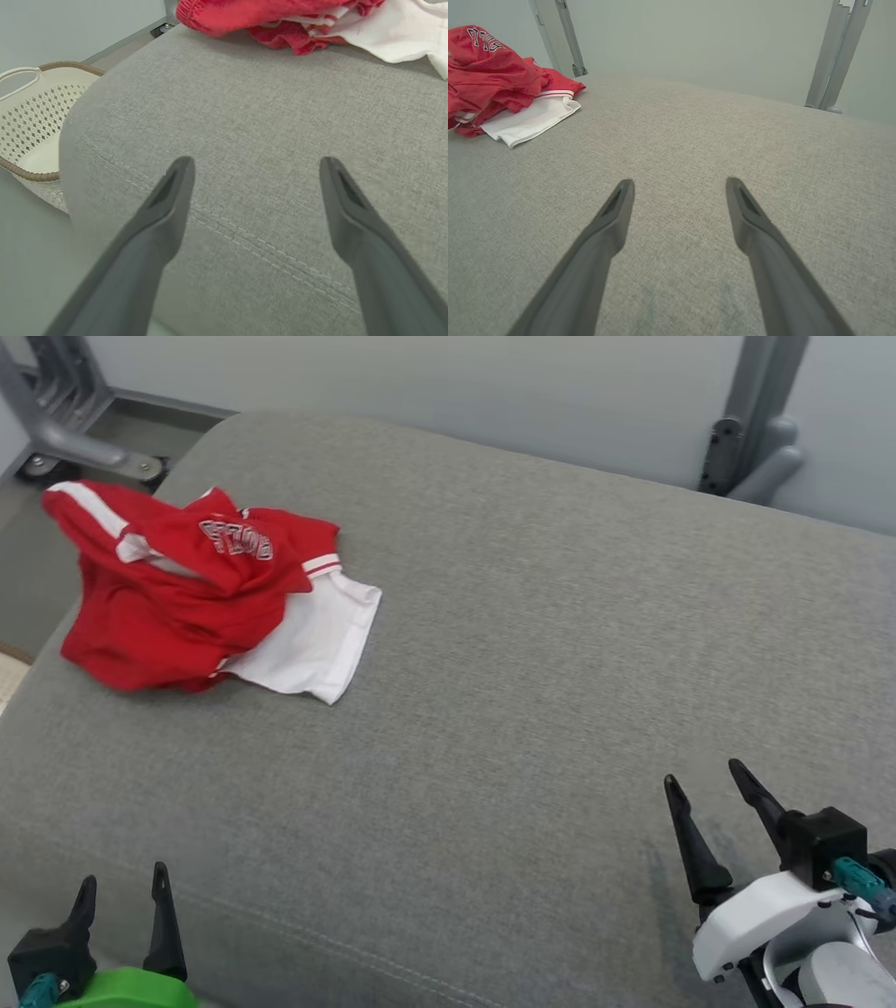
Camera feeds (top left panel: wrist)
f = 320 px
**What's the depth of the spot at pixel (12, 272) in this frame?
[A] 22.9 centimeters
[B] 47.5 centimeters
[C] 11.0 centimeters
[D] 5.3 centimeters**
B

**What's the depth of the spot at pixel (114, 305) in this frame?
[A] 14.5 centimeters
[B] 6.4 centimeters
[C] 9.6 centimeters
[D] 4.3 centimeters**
B

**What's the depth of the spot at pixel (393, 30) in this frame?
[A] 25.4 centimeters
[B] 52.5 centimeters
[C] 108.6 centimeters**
A

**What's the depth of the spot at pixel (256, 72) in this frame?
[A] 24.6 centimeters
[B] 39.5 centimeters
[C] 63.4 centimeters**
A

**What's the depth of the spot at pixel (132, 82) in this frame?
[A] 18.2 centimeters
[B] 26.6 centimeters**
B

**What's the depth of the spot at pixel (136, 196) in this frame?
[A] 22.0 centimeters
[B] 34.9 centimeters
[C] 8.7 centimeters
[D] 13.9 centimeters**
A

